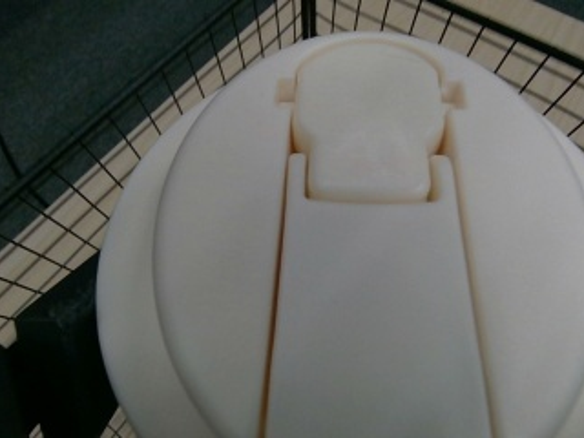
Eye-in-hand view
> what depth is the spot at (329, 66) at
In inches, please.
3.0
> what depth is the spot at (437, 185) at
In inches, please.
2.4
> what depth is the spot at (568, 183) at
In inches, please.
2.4
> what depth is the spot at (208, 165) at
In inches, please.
2.7
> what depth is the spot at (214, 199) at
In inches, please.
2.5
